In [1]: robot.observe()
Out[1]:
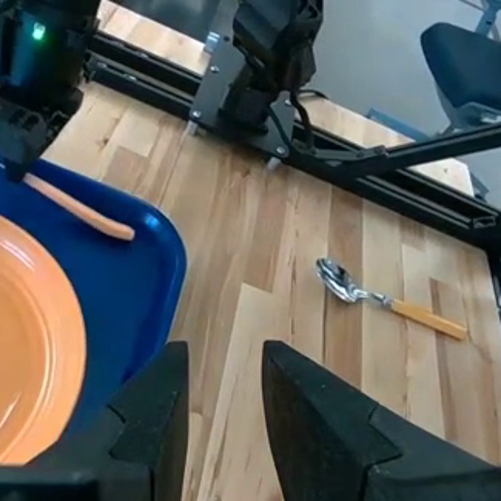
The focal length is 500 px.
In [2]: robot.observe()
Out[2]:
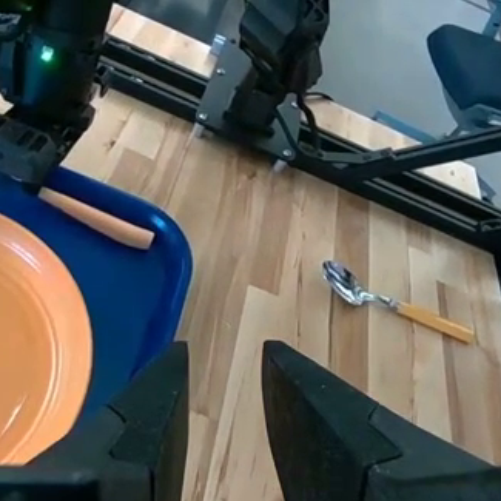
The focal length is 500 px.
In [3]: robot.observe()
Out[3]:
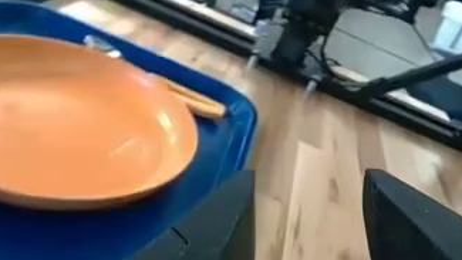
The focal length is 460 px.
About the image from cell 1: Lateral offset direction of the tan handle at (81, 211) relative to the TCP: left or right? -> left
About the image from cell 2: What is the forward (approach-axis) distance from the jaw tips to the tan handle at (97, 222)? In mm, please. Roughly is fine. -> 357 millimeters
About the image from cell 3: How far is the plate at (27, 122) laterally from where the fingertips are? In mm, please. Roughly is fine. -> 233 millimeters left
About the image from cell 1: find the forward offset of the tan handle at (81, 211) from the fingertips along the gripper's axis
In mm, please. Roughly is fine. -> 349 millimeters
